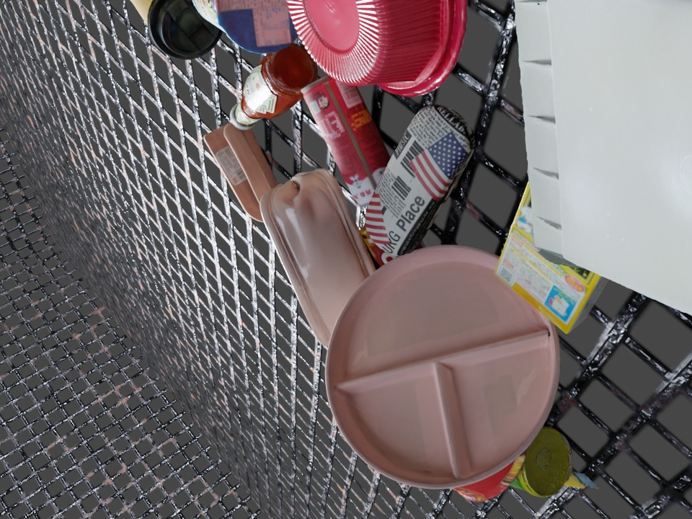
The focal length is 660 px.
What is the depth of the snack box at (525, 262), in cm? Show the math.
Edges: (528, 184), (568, 333)
Real size ≈ 12.6 cm
Size in the image = √((568 − 528)² + (333 − 184)²) = 154 px
Distance = focal length × real size ÷ size in the image = 660 × 12.6 ÷ 154 = 54.0 cm
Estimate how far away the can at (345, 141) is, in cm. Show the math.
Edges: (309, 84), (368, 204)
Real size ≈ 13.6 cm
Size in the image = √((368 − 309)² + (204 − 84)²) = 134 px
Distance = focal length × real size ÷ size in the image = 660 × 13.6 ÷ 134 = 67.0 cm
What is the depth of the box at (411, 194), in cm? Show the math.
Edges: (456, 112), (373, 257)
Real size ≈ 15.7 cm
Size in the image = √((456 − 373)² + (257 − 112)²) = 167 px
Distance = focal length × real size ÷ size in the image = 660 × 15.7 ÷ 167 = 62.0 cm
